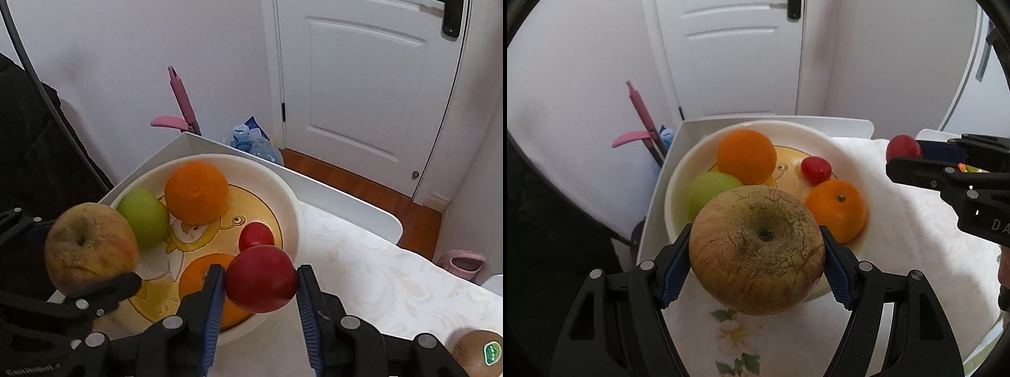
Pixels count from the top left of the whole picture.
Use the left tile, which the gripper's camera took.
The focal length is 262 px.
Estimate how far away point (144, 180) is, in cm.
26.6
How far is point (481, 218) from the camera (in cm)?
57.4
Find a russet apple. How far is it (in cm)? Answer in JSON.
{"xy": [89, 247], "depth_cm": 13.6}
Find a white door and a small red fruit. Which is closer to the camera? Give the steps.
White door: at (365, 44), depth ≈ 79.1 cm
Small red fruit: at (261, 279), depth ≈ 10.3 cm
Depths: 10.3 < 79.1
Closer: small red fruit
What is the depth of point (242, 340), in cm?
18.6
